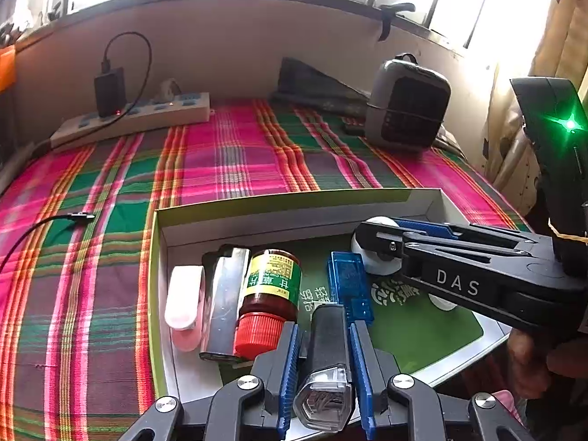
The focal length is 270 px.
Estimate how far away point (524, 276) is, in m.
0.076
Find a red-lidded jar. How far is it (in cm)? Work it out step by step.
Location: (272, 285)
Edges: (242, 301), (297, 310)
Size in pixels = sqrt((297 - 242)^2 + (310 - 301)^2) = 56 px
Physical size ≈ 2.8 cm
Depth = focal length * physical size / size in pixels = 270 * 2.8 / 56 = 13.5 cm
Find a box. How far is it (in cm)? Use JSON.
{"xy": [191, 231], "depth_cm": 17.0}
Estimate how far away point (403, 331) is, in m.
0.172
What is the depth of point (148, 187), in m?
0.209
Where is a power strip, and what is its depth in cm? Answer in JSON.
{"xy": [189, 109], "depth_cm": 29.5}
